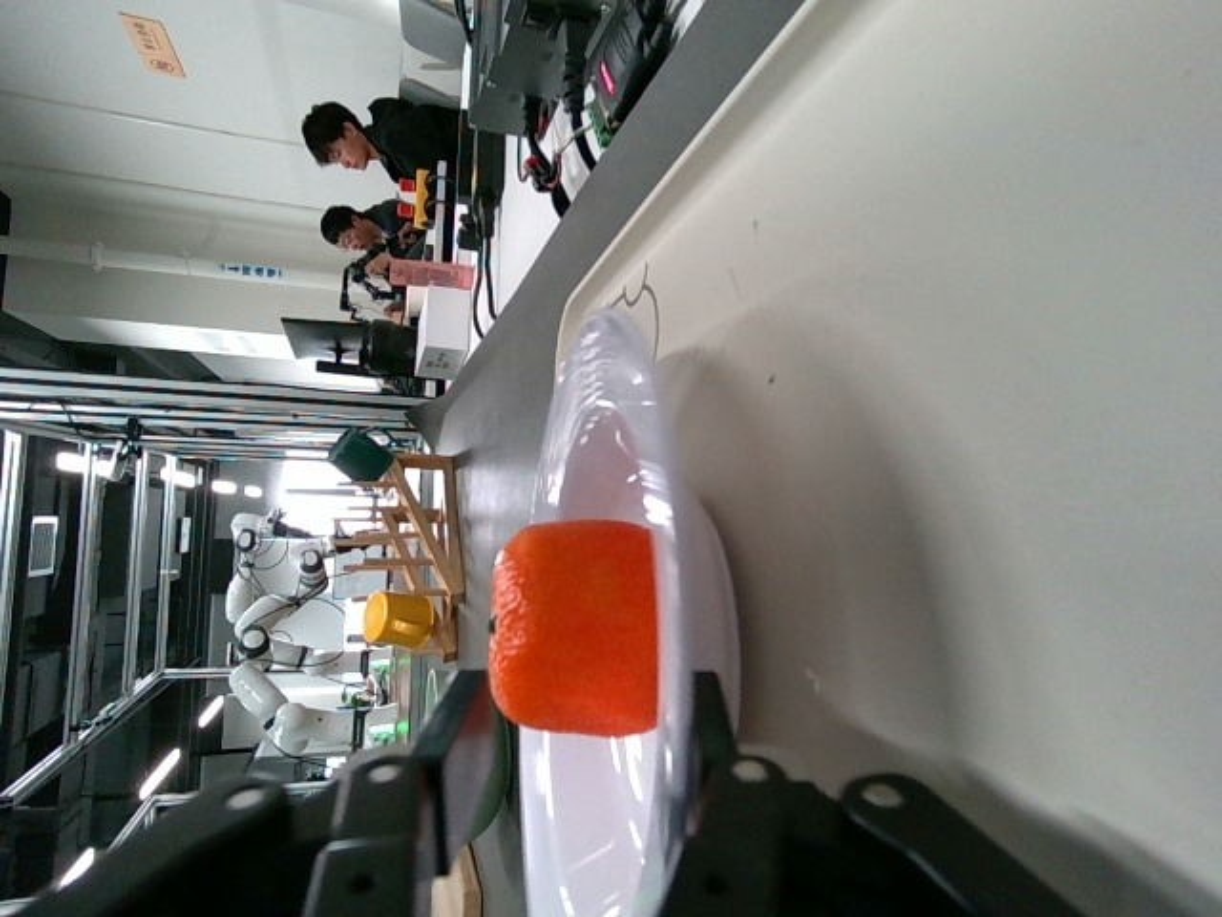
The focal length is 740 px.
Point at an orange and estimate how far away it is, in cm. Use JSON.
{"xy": [575, 597], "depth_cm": 19.3}
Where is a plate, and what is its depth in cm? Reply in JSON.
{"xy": [604, 801], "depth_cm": 26.1}
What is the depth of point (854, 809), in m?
0.107
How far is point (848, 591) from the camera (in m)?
0.163
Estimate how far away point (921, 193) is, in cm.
14.9
